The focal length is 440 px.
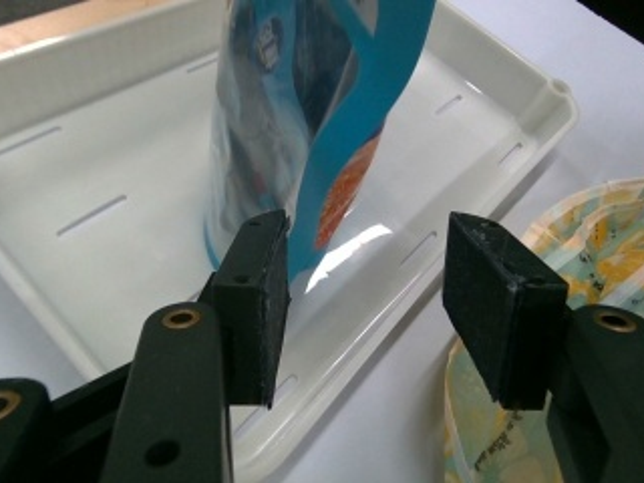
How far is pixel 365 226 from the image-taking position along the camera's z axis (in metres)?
0.24

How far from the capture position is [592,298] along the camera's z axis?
8.00 inches

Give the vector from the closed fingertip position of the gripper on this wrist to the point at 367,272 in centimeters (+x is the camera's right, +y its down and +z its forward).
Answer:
(1.3, 1.0, 11.4)

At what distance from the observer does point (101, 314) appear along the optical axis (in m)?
0.18

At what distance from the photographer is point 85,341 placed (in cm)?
17.8

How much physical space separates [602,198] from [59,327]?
0.28m

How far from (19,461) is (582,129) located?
39.2cm

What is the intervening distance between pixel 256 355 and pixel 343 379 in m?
0.10

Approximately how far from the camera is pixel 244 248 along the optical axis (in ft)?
0.29

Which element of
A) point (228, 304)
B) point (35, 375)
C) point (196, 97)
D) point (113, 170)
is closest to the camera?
point (228, 304)

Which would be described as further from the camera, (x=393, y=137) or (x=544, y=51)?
(x=544, y=51)

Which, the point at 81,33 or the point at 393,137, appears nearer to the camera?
the point at 81,33

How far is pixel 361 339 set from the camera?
207mm

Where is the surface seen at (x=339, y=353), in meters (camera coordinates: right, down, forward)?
(0.008, 0.052, 0.202)

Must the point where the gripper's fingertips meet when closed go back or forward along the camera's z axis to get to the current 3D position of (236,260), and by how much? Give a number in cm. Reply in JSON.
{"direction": "back", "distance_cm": 2.9}

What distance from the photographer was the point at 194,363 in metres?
0.06

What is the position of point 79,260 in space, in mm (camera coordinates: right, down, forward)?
(-109, 9, 194)

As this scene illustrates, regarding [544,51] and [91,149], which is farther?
[544,51]

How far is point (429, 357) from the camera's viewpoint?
21.3cm

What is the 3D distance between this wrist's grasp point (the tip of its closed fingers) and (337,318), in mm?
102

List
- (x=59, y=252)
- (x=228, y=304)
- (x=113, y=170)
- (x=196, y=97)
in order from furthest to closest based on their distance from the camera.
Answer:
(x=196, y=97) > (x=113, y=170) > (x=59, y=252) > (x=228, y=304)

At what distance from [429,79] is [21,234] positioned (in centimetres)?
27.6

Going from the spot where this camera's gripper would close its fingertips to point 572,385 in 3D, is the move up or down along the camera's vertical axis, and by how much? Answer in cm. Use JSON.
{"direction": "down", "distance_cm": 1.7}

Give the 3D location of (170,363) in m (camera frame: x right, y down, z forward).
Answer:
(-0.022, 0.017, 0.062)

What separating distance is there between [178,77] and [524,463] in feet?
0.87

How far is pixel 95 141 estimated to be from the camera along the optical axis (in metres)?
0.23

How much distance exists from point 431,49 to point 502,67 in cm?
5.6
